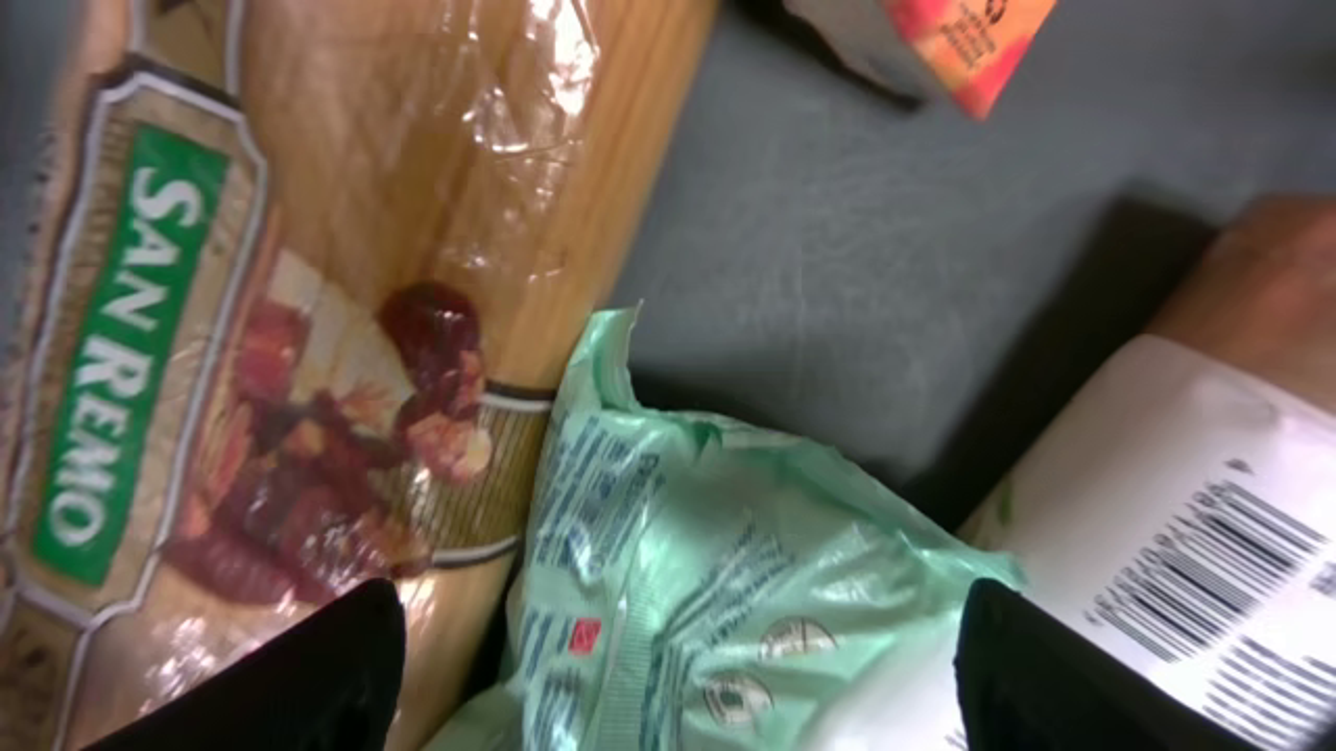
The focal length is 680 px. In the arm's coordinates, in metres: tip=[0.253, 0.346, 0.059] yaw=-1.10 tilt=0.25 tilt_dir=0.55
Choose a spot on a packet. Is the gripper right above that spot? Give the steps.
Packet: at (735, 576)
Going straight down, the gripper lands at: (666, 572)
Offset right in the image ≈ 0.011 m
Offset up in the image ≈ -0.001 m
Image right, in the arm's axes = (cos(yaw), sin(yaw)) = (cos(-1.10), sin(-1.10)) = (0.454, -0.891)
Image up, in the arm's axes = (-sin(yaw), cos(yaw)) = (0.891, 0.454)
Move = offset right × image right + offset up × image up = 0.011 × (0.454, -0.891) + (-0.001) × (0.891, 0.454) = (0.004, -0.010) m
New position = tip + move = (0.253, 0.346) + (0.004, -0.010) = (0.257, 0.336) m
Distance to move = √(0.004² + (-0.010)²) = 0.011 m
Lined up (within 0.02 m)? 0.011 < 0.02, so yes
